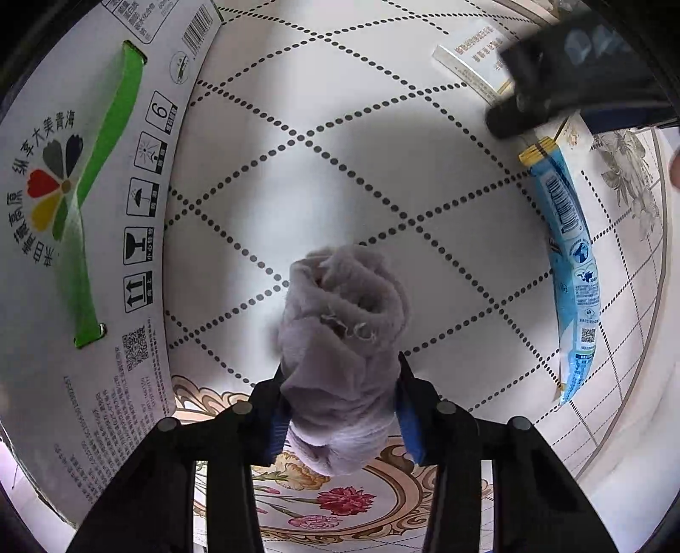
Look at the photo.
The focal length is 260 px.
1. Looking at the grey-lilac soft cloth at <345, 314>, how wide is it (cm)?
4.5
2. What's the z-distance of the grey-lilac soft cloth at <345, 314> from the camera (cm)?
9.0
